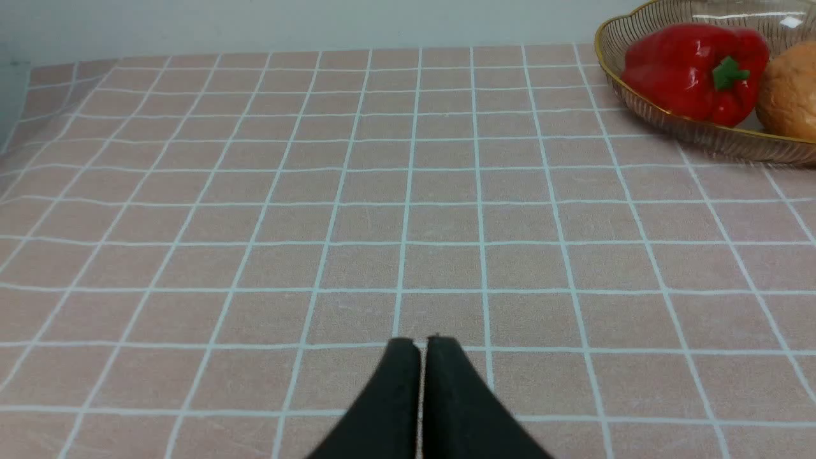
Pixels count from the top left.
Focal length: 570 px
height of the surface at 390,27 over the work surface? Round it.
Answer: 0.02 meters
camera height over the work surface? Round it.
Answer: 0.23 meters
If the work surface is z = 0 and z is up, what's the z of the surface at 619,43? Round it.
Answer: 0.03 meters
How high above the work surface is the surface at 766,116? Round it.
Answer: 0.03 meters
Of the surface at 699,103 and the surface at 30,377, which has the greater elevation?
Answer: the surface at 699,103
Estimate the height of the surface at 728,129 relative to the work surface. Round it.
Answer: 0.03 meters
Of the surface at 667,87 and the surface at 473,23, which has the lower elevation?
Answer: the surface at 473,23
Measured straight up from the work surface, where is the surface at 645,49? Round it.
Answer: 0.06 meters
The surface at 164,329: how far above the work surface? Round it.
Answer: 0.00 meters
